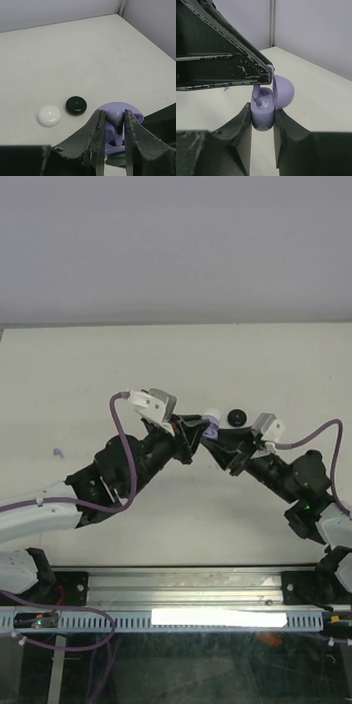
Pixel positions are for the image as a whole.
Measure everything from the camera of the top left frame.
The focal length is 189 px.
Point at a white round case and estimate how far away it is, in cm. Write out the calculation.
Position in the image: (48, 116)
Edges: (37, 116), (60, 116)
Span in pixels = 60 − 37 = 23 px
True span ≈ 4.8 cm
Distance from the camera = focal length × true span ÷ span in pixels = 189 × 4.8 ÷ 23 = 39.4 cm
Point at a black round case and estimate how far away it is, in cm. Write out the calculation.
Position in the image: (76, 105)
Edges: (65, 106), (86, 106)
Span in pixels = 86 − 65 = 21 px
True span ≈ 4.8 cm
Distance from the camera = focal length × true span ÷ span in pixels = 189 × 4.8 ÷ 21 = 43.2 cm
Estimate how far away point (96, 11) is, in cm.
77.5
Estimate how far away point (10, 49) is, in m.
0.519
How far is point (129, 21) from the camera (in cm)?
84.7
